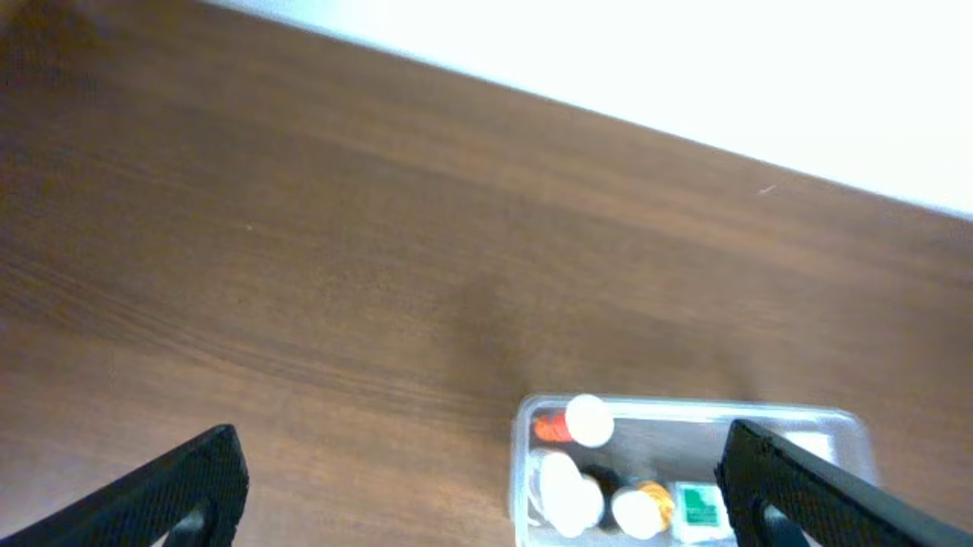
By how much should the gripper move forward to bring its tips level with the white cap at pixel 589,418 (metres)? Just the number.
0.221
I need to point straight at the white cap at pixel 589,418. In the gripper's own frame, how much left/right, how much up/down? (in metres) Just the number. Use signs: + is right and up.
(0.077, -0.194)
